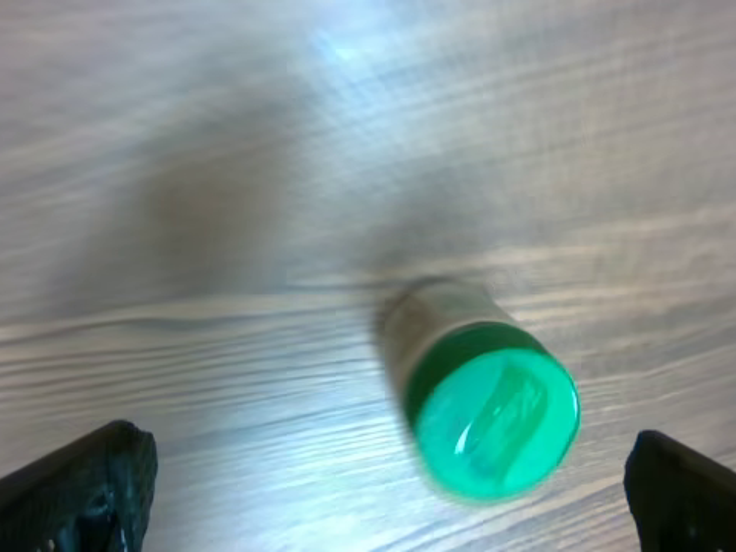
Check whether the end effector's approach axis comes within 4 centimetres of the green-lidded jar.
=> No
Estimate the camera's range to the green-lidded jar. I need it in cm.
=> 18.4
